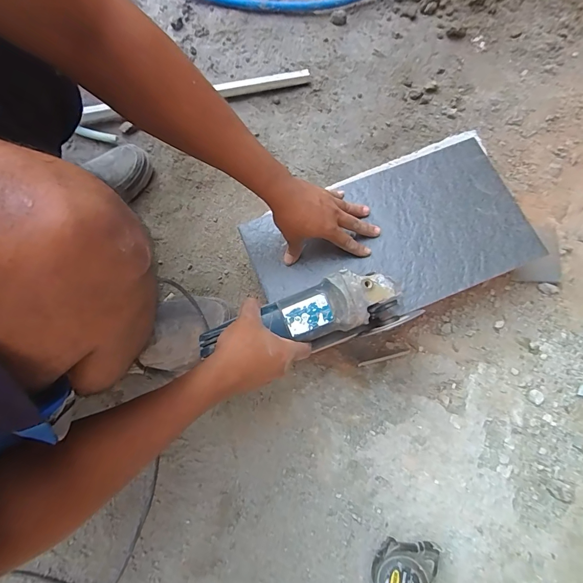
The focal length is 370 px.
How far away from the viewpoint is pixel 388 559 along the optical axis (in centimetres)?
45.3

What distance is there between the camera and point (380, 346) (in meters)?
0.58

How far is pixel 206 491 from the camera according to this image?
21.01 inches

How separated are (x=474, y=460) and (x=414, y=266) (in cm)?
27.7

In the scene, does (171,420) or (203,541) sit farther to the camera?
(203,541)

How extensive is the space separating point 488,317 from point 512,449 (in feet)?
0.63

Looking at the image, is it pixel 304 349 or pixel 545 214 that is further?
pixel 545 214

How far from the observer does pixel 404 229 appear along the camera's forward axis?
55.1cm

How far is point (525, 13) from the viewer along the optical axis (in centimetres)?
78.9

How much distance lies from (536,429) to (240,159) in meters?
0.53

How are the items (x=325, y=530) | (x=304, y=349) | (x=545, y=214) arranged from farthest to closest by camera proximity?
(x=545, y=214) > (x=325, y=530) > (x=304, y=349)

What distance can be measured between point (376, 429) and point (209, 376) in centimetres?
28.9

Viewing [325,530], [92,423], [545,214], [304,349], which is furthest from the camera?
[545,214]

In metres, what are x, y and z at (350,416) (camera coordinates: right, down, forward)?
(0.088, 0.188, 0.554)

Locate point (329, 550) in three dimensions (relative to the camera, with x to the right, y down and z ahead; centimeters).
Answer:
(5.1, 34.6, 49.5)

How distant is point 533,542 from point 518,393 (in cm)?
18.6

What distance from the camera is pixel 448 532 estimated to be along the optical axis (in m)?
0.48

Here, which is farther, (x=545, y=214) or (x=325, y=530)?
(x=545, y=214)

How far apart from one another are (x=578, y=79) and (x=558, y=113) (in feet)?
0.35

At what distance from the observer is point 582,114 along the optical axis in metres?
0.71

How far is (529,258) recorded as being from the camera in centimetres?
53.5

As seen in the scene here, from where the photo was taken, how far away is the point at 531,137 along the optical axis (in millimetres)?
706

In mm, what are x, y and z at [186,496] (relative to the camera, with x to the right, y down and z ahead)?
(-152, 298, 535)
